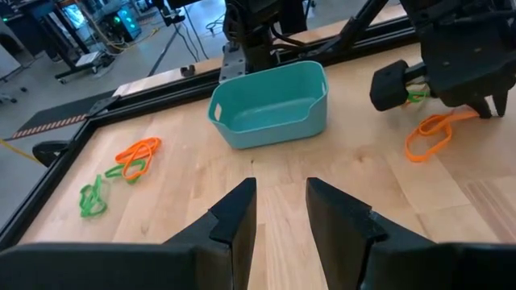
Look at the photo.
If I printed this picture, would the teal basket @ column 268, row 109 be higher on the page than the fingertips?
Yes.

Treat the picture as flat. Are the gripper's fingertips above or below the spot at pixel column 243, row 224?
Above.

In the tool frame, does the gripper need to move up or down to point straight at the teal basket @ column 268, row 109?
Down.

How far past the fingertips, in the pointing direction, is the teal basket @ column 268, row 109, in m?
0.297m.

